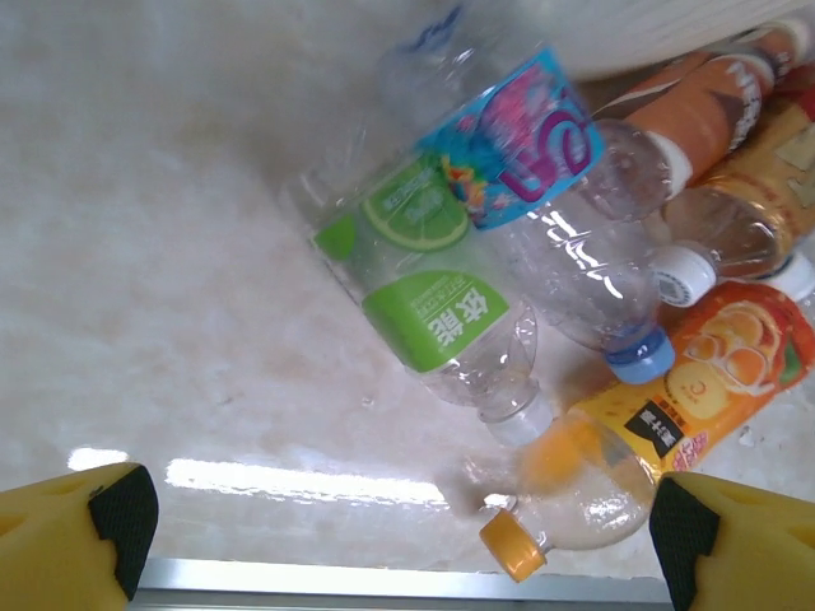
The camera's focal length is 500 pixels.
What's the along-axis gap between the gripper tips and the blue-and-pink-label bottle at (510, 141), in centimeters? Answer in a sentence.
Counting only the direction the gripper points, the blue-and-pink-label bottle at (510, 141) is ahead of the jaw tips by 12.8 centimeters.
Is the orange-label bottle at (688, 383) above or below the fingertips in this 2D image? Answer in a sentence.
The orange-label bottle at (688, 383) appears above the fingertips in the 2D image.
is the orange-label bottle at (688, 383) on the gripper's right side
Yes
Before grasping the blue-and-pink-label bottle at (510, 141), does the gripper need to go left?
No
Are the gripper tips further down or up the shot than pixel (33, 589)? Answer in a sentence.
The gripper tips are further up in the shot.
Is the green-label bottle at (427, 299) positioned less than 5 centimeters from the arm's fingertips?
No
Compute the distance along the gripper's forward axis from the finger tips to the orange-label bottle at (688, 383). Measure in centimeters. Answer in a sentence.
In the pointing direction, the distance still to close between the jaws and the orange-label bottle at (688, 383) is 13.8 centimeters.
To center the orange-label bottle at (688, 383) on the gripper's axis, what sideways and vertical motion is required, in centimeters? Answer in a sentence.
To center the orange-label bottle at (688, 383) on the tool axis, the gripper moves 14.2 centimeters to the right and 6.9 centimeters down.
